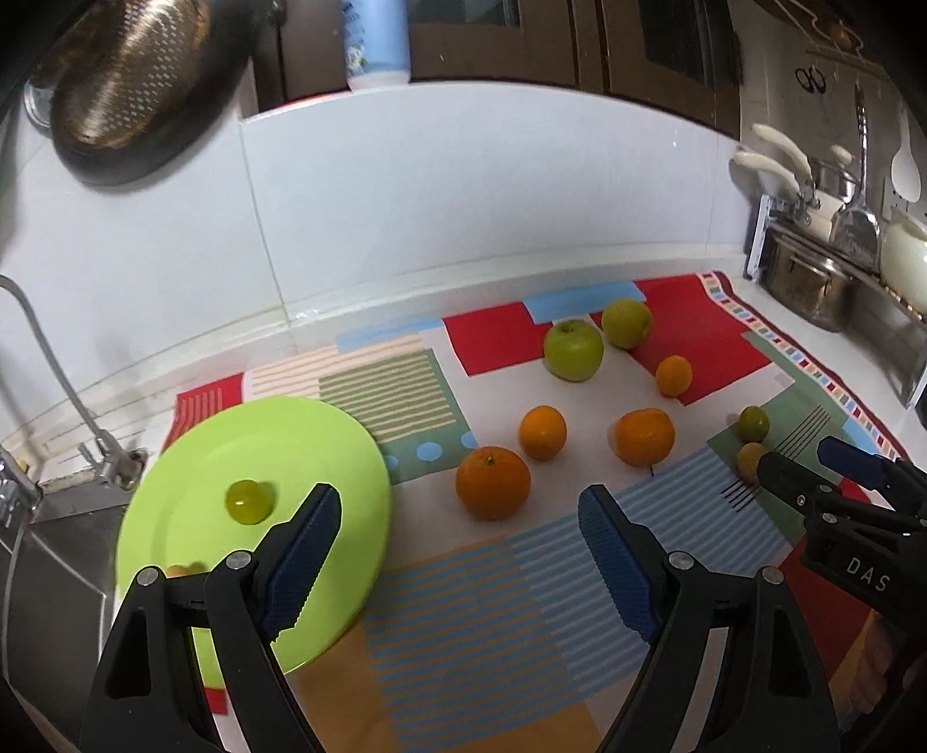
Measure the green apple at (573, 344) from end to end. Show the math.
Actual size ≈ 5.0 cm
Endpoints: (573, 319), (573, 382)
Apparent size = 382 - 319 = 63 px
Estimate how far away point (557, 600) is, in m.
0.154
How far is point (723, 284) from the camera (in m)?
0.402
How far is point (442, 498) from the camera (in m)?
0.208
